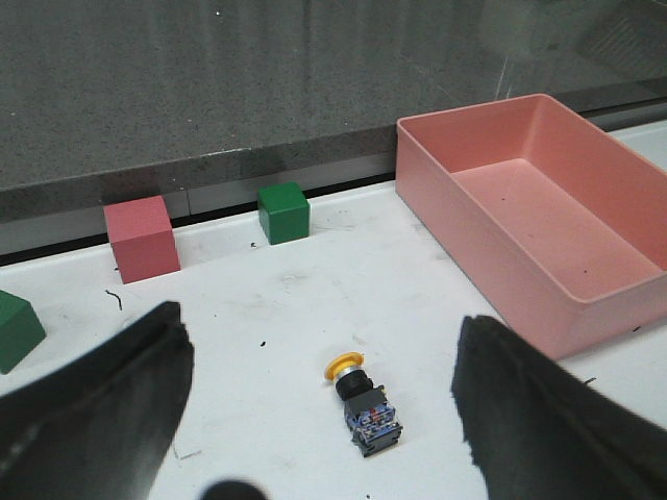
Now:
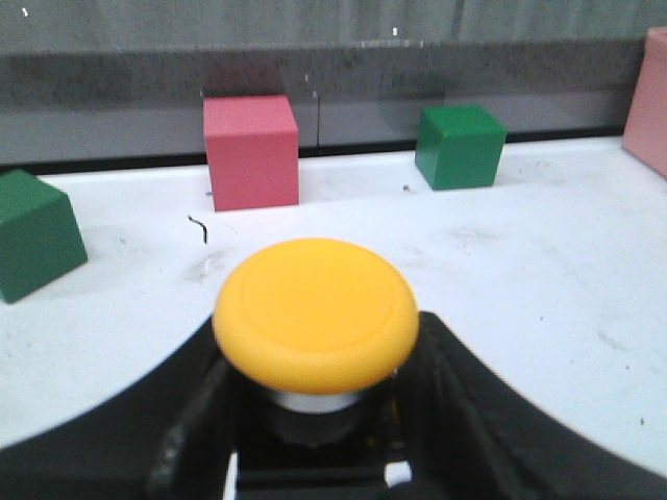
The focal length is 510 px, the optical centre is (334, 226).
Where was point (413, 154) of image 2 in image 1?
[258, 215]
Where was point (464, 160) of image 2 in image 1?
[286, 225]
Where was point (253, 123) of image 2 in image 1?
[142, 227]
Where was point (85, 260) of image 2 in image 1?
[45, 336]
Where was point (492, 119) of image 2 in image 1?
[302, 195]
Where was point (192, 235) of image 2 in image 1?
[111, 305]
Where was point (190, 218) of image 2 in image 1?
[107, 291]
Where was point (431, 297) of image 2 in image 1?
[264, 329]
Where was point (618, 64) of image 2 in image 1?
[385, 141]
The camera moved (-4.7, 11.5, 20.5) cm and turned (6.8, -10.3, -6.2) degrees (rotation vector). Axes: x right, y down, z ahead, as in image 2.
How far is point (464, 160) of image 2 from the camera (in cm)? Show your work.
Match in image 1: (286, 225)
Lens distortion: small
Corrected for the turn = (286, 225) rotated by (-6.8, 10.3, 6.2) degrees = (375, 286)
Shift in y = 286 - 160 = 126 px
Pixels from centre = 286 - 226 = 60 px
Depth = (focal length * move down - pixels from centre * move ahead) / shift = (510 * 11.5 - 60 * 20.5) / 126 = (5865 - 1230) / 126 = 4635 / 126 = 36.8 cm
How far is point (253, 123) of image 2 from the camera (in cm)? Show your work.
Match in image 1: (142, 227)
Lens distortion: small
Corrected for the turn = (142, 227) rotated by (-6.8, 10.3, 6.2) degrees = (238, 271)
Shift in y = 271 - 123 = 148 px
Pixels from centre = 271 - 226 = 45 px
Depth = (focal length * move down - pixels from centre * move ahead) / shift = (510 * 11.5 - 45 * 20.5) / 148 = (5865 - 922.5) / 148 = 4942.5 / 148 = 33.4 cm
